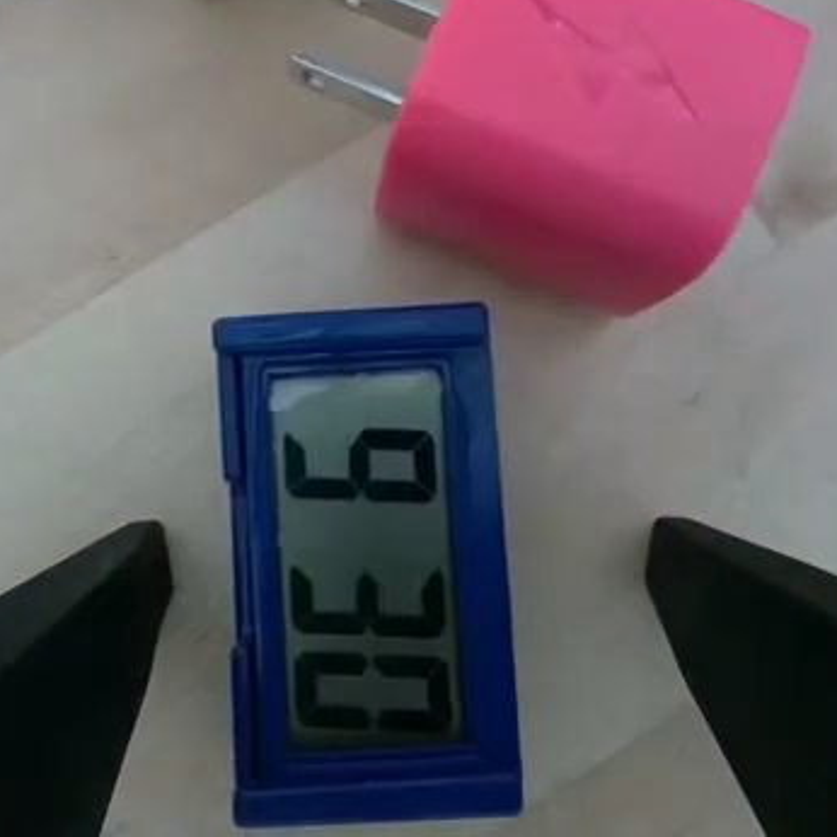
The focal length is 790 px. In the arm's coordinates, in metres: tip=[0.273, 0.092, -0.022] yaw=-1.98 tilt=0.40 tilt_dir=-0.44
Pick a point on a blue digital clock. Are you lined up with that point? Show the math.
Blue digital clock: pixel (376, 695)
Going straight down, the gripper lands at: (403, 545)
Gap right in the picture ≈ -0.005 m
Gap up in the picture ≈ -0.015 m
Picture right, in the arm's axes = (cos(yaw), sin(yaw)) = (cos(-1.98), sin(-1.98)) = (-0.398, -0.917)
Picture up, in the arm's axes = (-sin(yaw), cos(yaw)) = (0.917, -0.398)
Move = gap right × picture right + gap up × picture up = -0.005 × (-0.398, -0.917) + (-0.015) × (0.917, -0.398) = (-0.012, 0.011) m
New position = tip + move = (0.273, 0.092) + (-0.012, 0.011) = (0.261, 0.103) m
Distance to move = √((-0.012)² + 0.011²) = 0.016 m
Lined up (within 0.02 m)? 0.016 < 0.02, so yes
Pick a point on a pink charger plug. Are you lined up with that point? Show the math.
Pink charger plug: pixel (666, 66)
Going straight down, the gripper lands at: (403, 545)
Gap right in the picture ≈ 0.029 m
Gap up in the picture ≈ 0.058 m
Picture right, in the arm's axes = (cos(yaw), sin(yaw)) = (cos(-1.98), sin(-1.98)) = (-0.398, -0.917)
Picture up, in the arm's axes = (-sin(yaw), cos(yaw)) = (0.917, -0.398)
Move = gap right × picture right + gap up × picture up = 0.029 × (-0.398, -0.917) + 0.058 × (0.917, -0.398) = (0.042, -0.050) m
New position = tip + move = (0.273, 0.092) + (0.042, -0.050) = (0.315, 0.042) m
Distance to move = √(0.042² + (-0.050)²) = 0.065 m
Lined up (within 0.02 m)? 0.065 ≥ 0.02, so no
